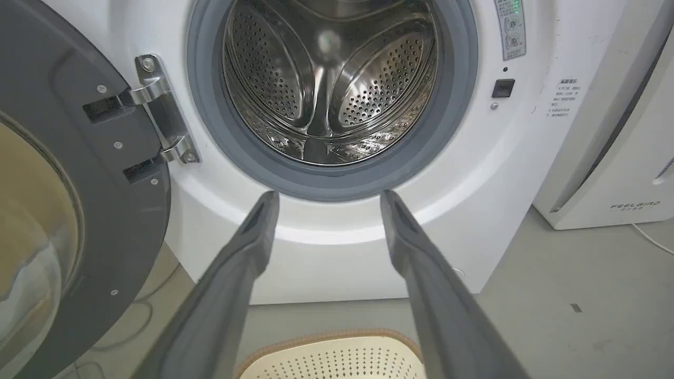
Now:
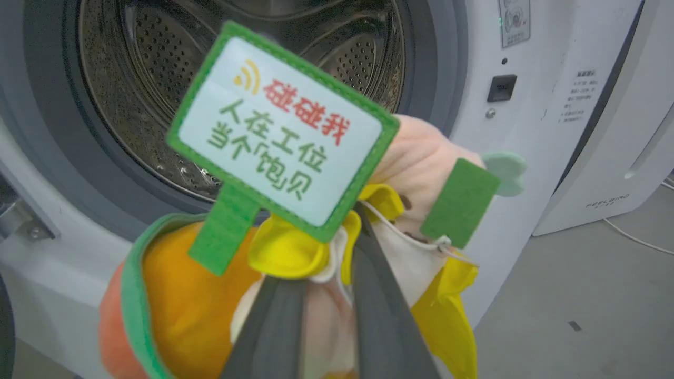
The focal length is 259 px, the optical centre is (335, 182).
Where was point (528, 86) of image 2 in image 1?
[524, 88]
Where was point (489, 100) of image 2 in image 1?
[493, 96]
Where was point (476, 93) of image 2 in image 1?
[483, 90]
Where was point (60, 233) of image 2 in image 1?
[202, 160]
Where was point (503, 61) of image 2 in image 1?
[504, 69]
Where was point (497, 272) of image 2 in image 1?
[499, 239]
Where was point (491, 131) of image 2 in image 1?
[494, 120]
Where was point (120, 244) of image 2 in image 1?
[234, 172]
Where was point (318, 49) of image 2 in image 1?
[373, 44]
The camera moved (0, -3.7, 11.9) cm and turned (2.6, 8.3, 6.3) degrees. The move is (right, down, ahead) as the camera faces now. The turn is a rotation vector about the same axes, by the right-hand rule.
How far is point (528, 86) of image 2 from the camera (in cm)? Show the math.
In image 1: (524, 88)
Lens distortion: too large to triangulate
Depth ≈ 22.2 cm
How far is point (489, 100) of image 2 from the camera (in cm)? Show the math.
In image 1: (493, 96)
Lens distortion: small
Corrected for the turn = (493, 96) rotated by (-2.6, -8.3, -6.3) degrees = (435, 101)
Parallax in x = 435 − 489 = -54 px
Pixels from centre = 435 − 335 = 100 px
Depth = (focal length × move right − pixels from centre × move ahead) ÷ parallax = (259 × 0 − 100 × 11.9) ÷ (-54) = (0 − 1190) ÷ (-54) = -1190 ÷ (-54) = 22.0 cm
